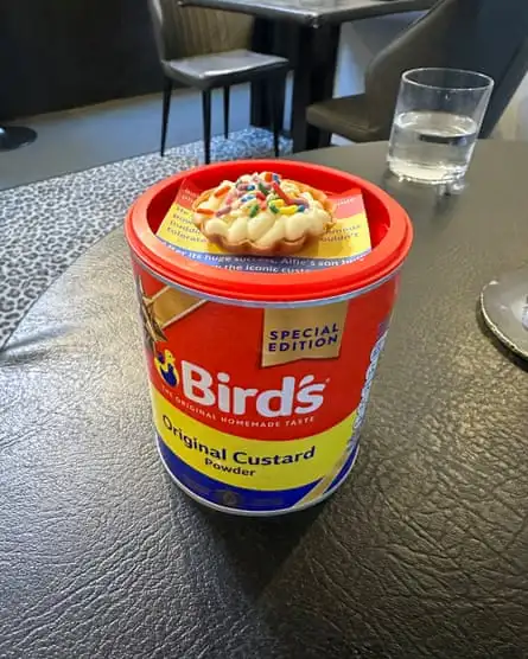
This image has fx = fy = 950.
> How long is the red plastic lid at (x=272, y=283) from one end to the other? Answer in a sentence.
In real life, the red plastic lid at (x=272, y=283) is about 0.096m long.
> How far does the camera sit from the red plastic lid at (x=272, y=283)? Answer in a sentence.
The red plastic lid at (x=272, y=283) is at a depth of 0.305m.
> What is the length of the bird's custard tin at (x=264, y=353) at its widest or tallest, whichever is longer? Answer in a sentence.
In the real world, the longest dimension of the bird's custard tin at (x=264, y=353) is about 0.123m.
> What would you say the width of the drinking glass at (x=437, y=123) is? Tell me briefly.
Edge to edge, the drinking glass at (x=437, y=123) spans 0.069m.
